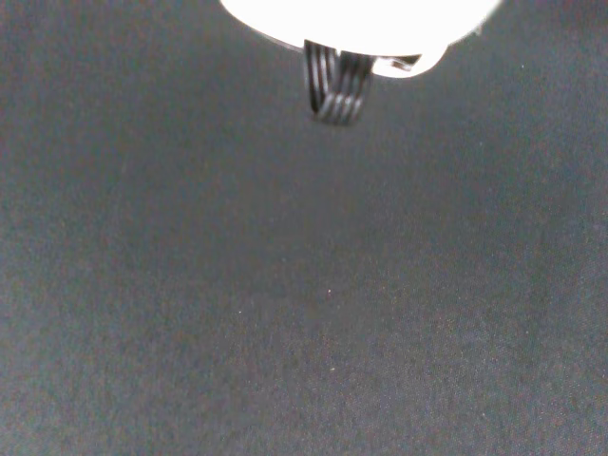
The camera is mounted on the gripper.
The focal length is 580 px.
1. Using depth, how far is the point at [355, 355] from the point at [38, 25]? Roughly is fine.
Approximately 0.21 meters
2. What is the direct line distance between the point at [90, 50] and the point at [80, 156]? Roughly is fine.
Approximately 0.05 meters
3. Find the distance between the point at [80, 156] and the camera. Roughly is fine.
Approximately 0.26 meters
4. How far is the point at [90, 50] from me, looking through this camera? Roughly is fine.
Approximately 0.26 meters
